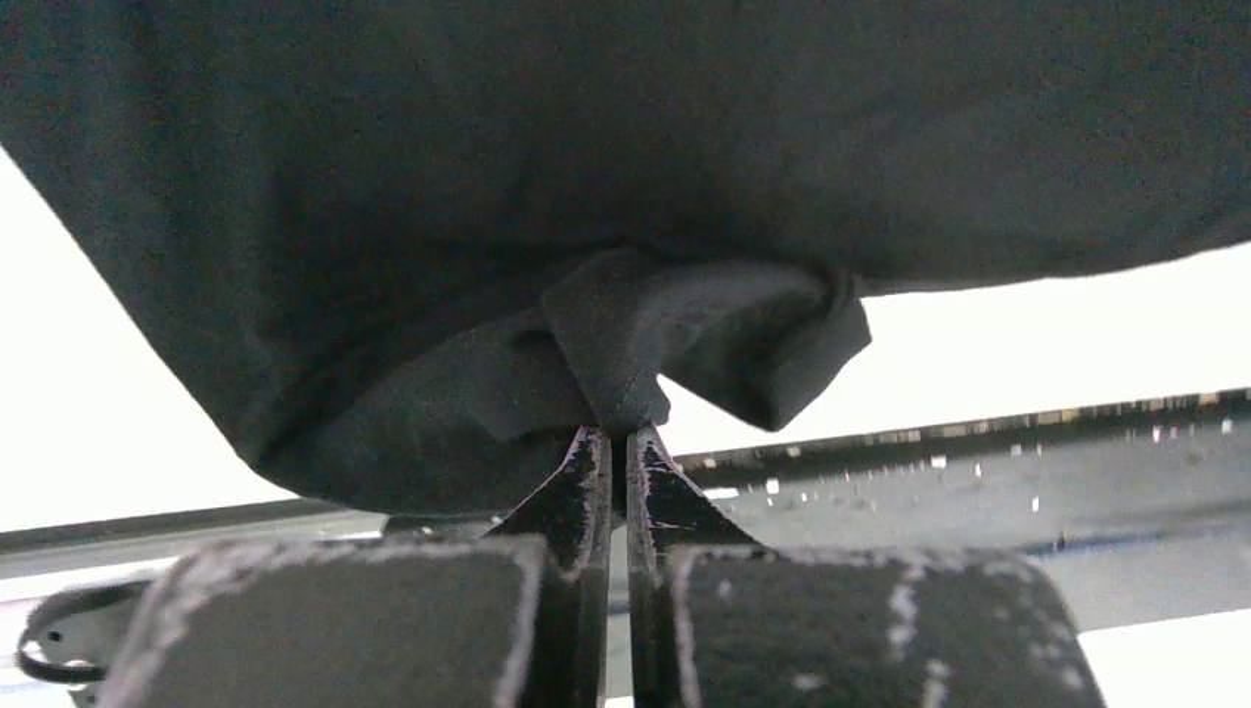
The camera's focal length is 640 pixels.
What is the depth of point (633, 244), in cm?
24.0
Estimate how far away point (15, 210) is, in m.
0.222
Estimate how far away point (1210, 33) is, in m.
0.218
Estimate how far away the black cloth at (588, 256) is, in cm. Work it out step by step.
True size ≈ 41.6 cm
Edge pixels: (89, 256), (1182, 256)
Size in pixels = 1182 - 89 = 1093 px
Distance = focal length × true size / size in pixels = 640 × 41.6 / 1093 = 24.4 cm
